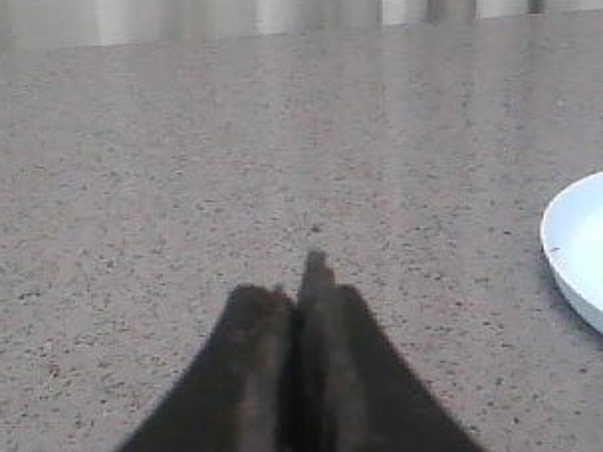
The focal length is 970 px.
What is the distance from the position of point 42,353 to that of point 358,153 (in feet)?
0.800

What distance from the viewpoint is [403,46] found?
2.530 feet

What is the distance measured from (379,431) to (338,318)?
26 mm

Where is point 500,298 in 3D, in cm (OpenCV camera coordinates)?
(9.0, 3.2, 44.6)

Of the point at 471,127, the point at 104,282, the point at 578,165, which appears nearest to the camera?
the point at 104,282

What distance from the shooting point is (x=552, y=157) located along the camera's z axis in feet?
1.891

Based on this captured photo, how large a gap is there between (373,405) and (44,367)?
339 mm

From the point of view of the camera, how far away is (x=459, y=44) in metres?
0.768

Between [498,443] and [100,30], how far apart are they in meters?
0.538

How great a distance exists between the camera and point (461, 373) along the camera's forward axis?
1.309ft

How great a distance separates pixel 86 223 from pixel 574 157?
0.284 metres

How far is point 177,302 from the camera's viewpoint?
449 millimetres

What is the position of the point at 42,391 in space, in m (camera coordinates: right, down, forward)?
(-0.103, 0.065, 0.395)

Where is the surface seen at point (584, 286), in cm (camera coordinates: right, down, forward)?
(12.7, 2.7, 44.4)

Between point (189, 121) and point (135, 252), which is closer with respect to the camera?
point (135, 252)

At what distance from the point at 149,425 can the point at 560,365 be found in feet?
1.112

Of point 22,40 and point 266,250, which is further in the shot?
point 22,40

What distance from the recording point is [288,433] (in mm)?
102

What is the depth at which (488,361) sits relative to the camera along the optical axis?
40.6 cm

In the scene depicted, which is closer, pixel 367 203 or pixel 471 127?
pixel 367 203

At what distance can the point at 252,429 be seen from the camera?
0.086 metres

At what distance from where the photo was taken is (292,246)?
489 mm

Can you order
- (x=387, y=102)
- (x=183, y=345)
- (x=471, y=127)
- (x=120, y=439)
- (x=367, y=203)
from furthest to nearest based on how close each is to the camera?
(x=387, y=102)
(x=471, y=127)
(x=367, y=203)
(x=183, y=345)
(x=120, y=439)
